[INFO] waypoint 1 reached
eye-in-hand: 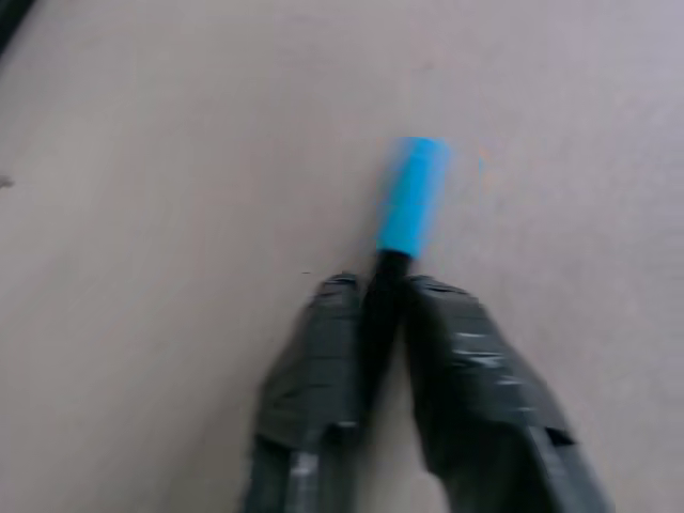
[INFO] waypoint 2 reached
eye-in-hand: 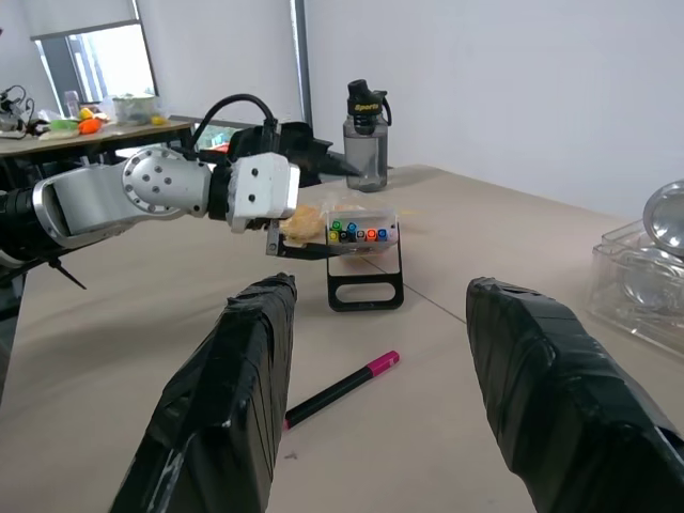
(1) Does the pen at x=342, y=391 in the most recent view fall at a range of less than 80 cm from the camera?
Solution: Yes.
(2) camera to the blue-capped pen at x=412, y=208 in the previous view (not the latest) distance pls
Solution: ~10.5 cm.
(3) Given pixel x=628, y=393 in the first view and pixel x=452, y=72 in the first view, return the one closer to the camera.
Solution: Pixel x=628, y=393 in the first view.
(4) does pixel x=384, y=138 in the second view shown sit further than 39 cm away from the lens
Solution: Yes.
